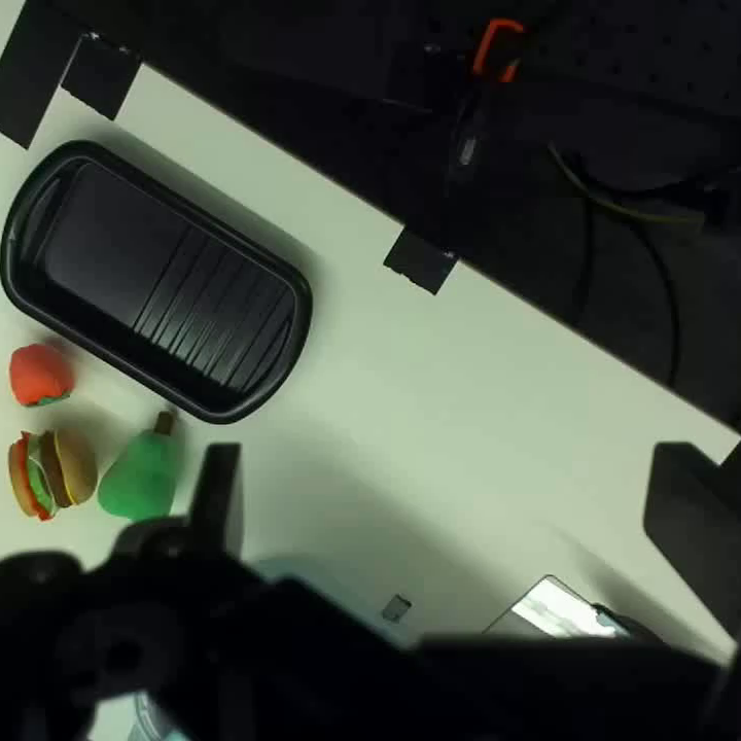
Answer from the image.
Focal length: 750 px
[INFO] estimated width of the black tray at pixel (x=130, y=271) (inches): 6.1
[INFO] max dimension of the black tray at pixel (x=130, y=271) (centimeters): 26.7
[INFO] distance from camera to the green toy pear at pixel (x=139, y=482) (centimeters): 64.3
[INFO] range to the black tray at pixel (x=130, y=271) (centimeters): 64.6
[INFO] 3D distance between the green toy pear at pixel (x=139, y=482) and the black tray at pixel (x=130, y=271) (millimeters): 181
